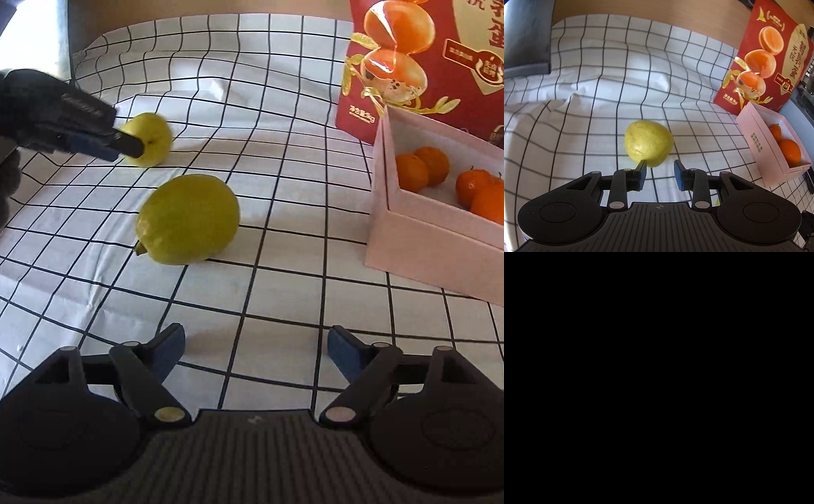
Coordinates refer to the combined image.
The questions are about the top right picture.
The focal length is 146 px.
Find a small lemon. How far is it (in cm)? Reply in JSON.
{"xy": [648, 142], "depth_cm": 15.7}
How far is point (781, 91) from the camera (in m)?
0.29
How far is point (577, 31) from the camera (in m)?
0.22
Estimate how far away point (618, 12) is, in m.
0.22
